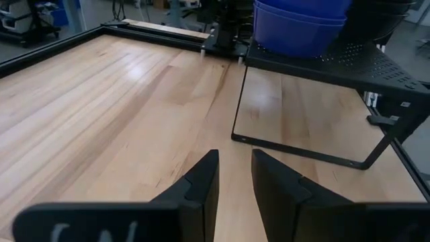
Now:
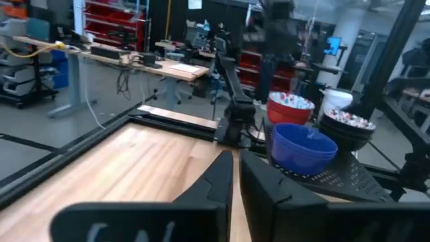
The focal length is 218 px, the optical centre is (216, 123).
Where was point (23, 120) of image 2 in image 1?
hidden
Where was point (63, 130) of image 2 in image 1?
hidden
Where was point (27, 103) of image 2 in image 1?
[31, 41]
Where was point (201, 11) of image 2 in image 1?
out of view
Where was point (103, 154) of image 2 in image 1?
[62, 62]
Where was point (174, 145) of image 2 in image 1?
[152, 55]
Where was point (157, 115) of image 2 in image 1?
[137, 25]
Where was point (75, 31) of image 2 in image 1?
out of view
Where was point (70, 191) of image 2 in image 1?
[11, 95]
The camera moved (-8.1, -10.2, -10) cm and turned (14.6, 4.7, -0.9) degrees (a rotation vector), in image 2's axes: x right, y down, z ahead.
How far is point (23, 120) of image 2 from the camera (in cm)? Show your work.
Match in image 1: hidden, so can't triangulate
Depth by eye ≈ 227.7 cm
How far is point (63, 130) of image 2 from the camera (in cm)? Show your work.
Match in image 1: hidden, so can't triangulate
Depth by eye ≈ 224.9 cm
